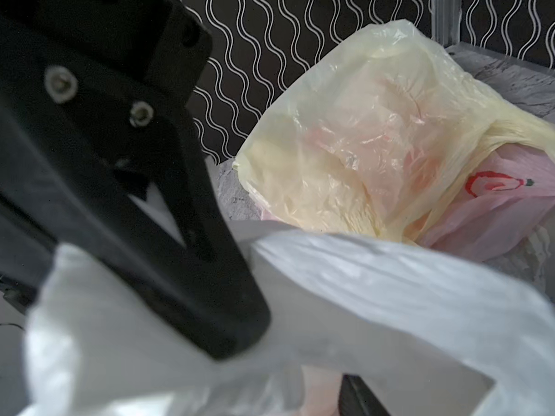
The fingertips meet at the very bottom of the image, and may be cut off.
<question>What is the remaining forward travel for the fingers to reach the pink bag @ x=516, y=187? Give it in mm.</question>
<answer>About 260 mm.</answer>
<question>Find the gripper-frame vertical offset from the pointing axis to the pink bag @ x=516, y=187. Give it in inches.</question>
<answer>Go 1.5 in down.</answer>
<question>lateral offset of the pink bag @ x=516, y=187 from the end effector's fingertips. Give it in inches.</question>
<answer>About 11.3 in to the right, I think.</answer>
